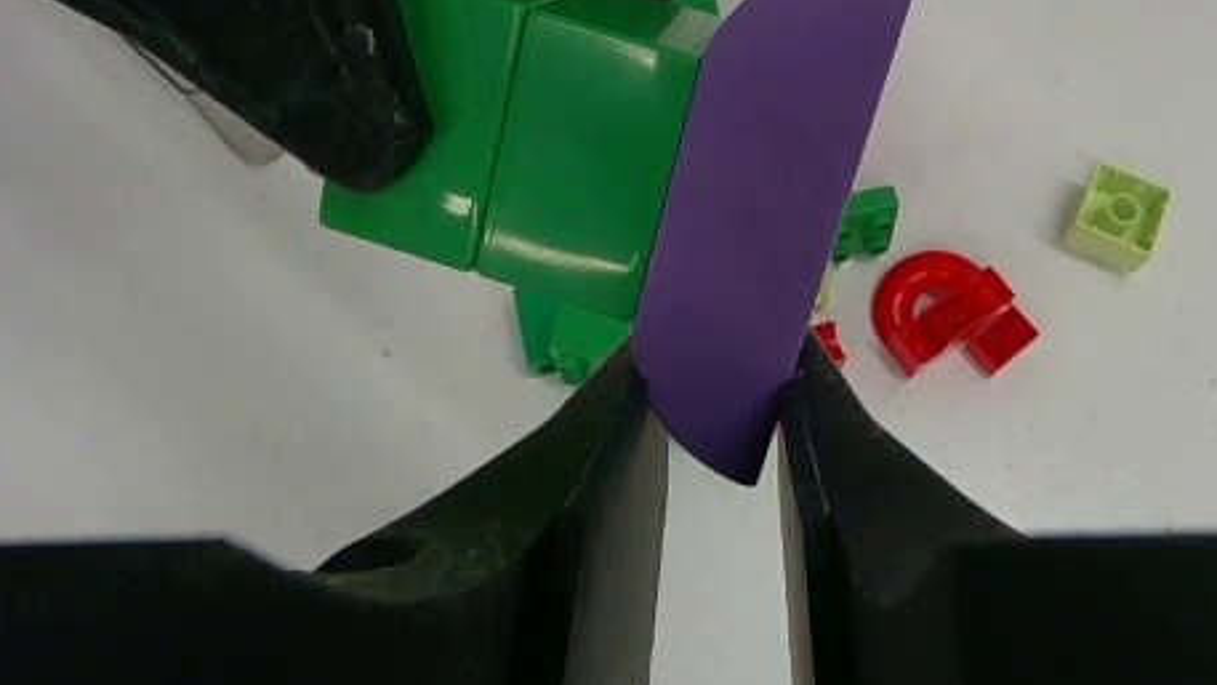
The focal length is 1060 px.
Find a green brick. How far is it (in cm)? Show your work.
Location: (1114, 227)
Opposite edges: (1101, 261), (1139, 176)
Apparent size = √((1139 - 1101)² + (261 - 176)²) = 93 px
Physical size ≈ 3.8 cm
Depth = focal length · physical size / apparent size = 1060 · 3.8 / 93 = 43.3 cm
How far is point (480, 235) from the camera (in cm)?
12.3
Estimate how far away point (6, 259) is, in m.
0.405
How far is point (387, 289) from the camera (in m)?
0.407
